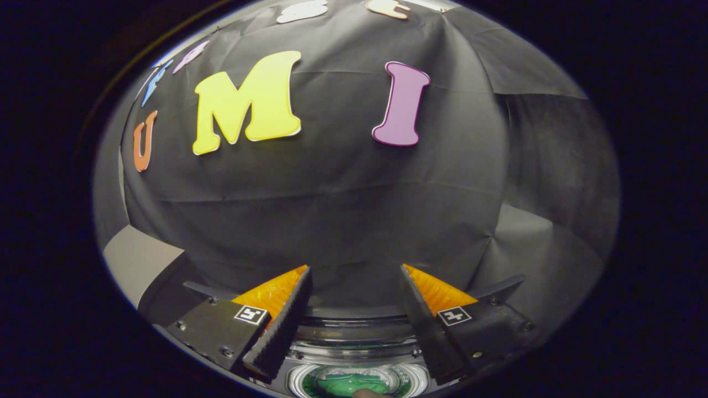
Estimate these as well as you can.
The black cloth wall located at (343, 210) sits 52 cm from the camera.
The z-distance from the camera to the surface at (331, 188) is 48 cm.
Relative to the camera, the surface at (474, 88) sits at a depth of 32 cm.
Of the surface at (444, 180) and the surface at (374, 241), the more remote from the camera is the surface at (374, 241).
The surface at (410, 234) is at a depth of 58 cm.
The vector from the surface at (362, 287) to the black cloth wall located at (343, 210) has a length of 43 cm.
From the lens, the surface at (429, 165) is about 48 cm away.
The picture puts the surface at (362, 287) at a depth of 68 cm.
